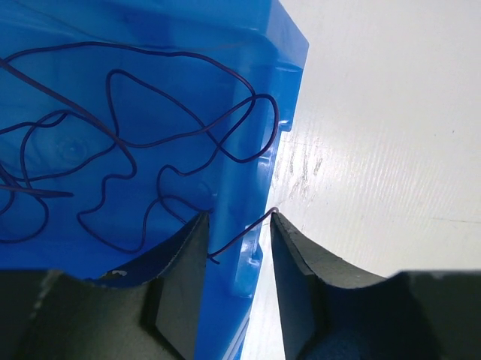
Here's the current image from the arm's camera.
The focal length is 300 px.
Q: In this wrist-cam shot, is the blue bin seen at (289, 52) on the left or the right side of the fingers?
A: right
